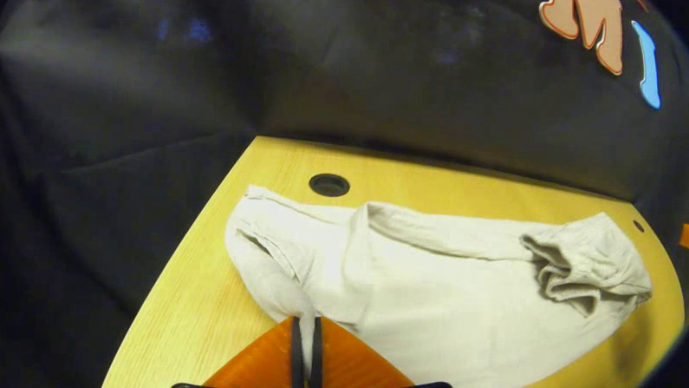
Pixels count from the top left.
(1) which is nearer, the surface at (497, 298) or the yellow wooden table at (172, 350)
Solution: yellow wooden table at (172, 350)
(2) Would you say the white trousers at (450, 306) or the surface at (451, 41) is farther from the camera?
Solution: surface at (451, 41)
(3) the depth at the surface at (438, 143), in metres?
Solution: 0.43
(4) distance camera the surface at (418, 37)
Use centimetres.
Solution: 30
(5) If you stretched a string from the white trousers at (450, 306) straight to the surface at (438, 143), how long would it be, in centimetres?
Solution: 30
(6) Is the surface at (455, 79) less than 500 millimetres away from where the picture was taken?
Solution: Yes
